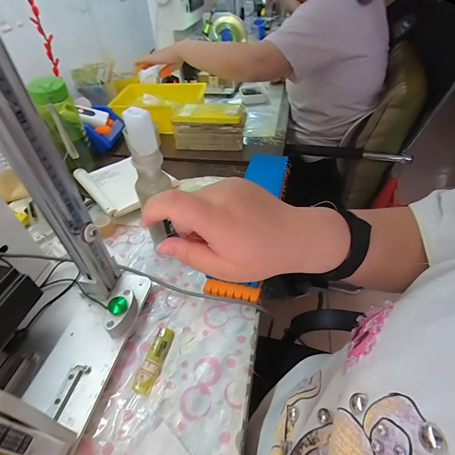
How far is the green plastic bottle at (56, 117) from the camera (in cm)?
58.6
